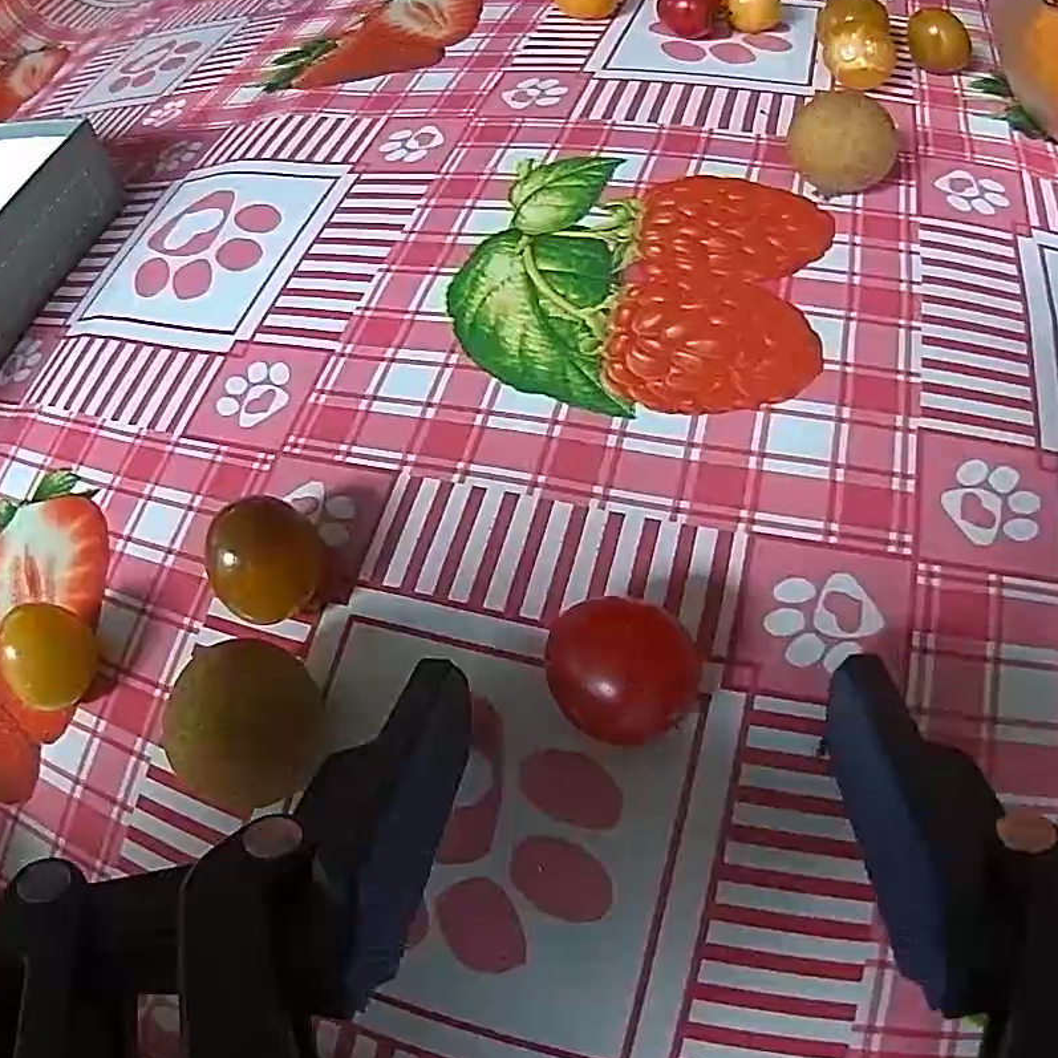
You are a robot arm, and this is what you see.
If you packed items into a bag while scanning the picture left to right, would the red fruit @ (x=690, y=341) go in after the brown round fruit @ (x=263, y=546)?

yes

If a spotlight crossed the photo starting at the right edge, would it light the brown round fruit @ (x=263, y=546) after or before lighting the centre?

after

